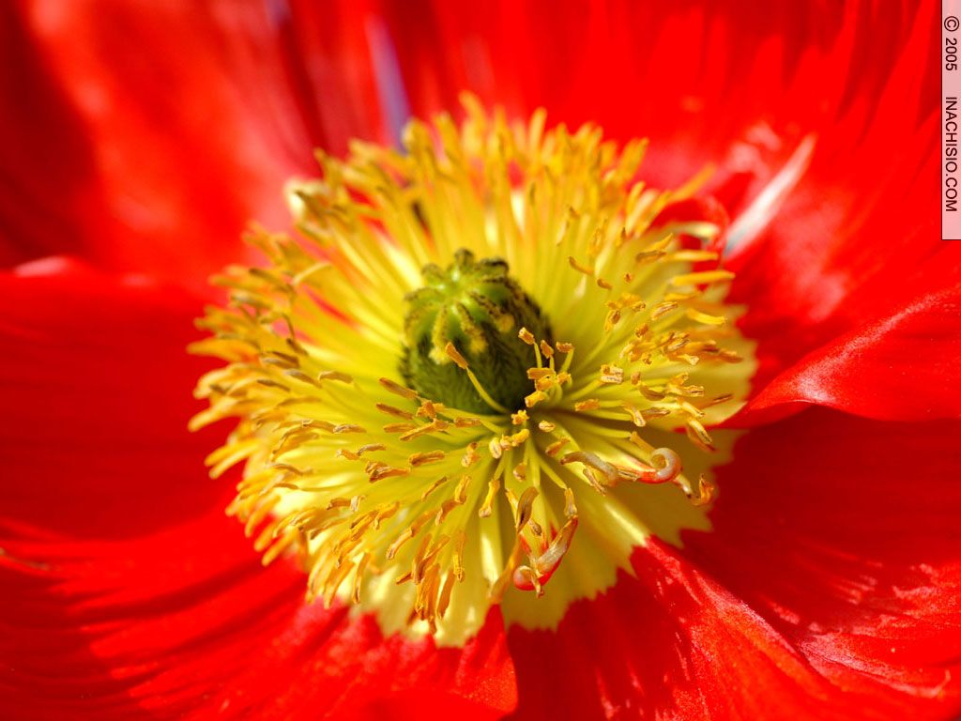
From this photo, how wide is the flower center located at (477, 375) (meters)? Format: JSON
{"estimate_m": 0.037}
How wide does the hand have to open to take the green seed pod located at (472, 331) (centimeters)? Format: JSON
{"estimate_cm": 0.9}
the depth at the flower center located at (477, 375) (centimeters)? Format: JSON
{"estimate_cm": 10.9}
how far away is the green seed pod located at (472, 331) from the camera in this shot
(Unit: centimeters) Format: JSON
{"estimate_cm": 10.8}
